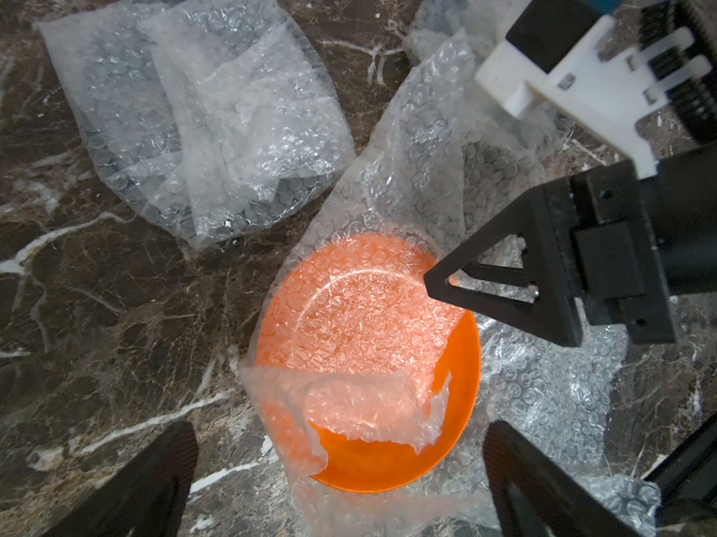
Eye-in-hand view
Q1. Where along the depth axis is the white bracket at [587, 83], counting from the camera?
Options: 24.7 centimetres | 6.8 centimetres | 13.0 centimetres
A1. 13.0 centimetres

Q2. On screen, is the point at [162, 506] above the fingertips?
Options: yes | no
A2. no

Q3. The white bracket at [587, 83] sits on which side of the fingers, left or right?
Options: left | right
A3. right

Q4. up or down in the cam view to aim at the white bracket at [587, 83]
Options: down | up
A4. up

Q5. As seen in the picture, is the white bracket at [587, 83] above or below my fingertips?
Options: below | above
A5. above

